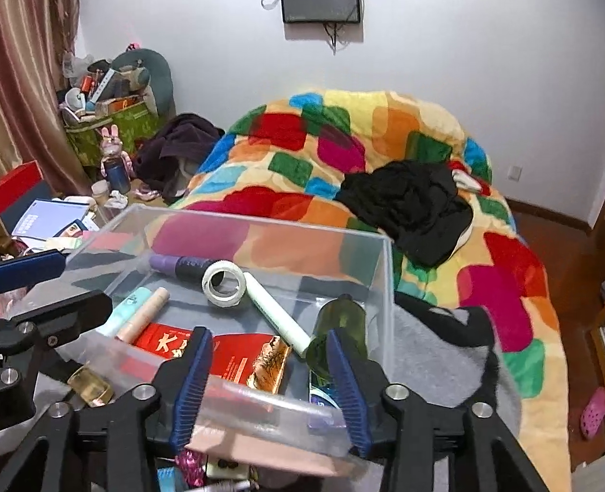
Which has more distance from the camera: the spot at pixel (462, 398) or the spot at pixel (128, 307)?
a. the spot at pixel (128, 307) b. the spot at pixel (462, 398)
a.
The spot at pixel (146, 83) is how far from the camera?
a. 306 millimeters b. 1442 millimeters c. 664 millimeters
b.
Is it the case that the spot at pixel (349, 272) is closer to the camera than the spot at pixel (368, 472)?
a. No b. Yes
a.
Tell me the distance from the viewpoint to the spot at pixel (102, 390).
a. 335 millimeters b. 166 millimeters
b.
For this image, determine the depth of the spot at pixel (316, 292).
a. 285 millimeters b. 404 millimeters
a.
Distance, the spot at pixel (316, 292) to the spot at pixel (146, 83)?
a. 1824 millimeters b. 938 millimeters
a.
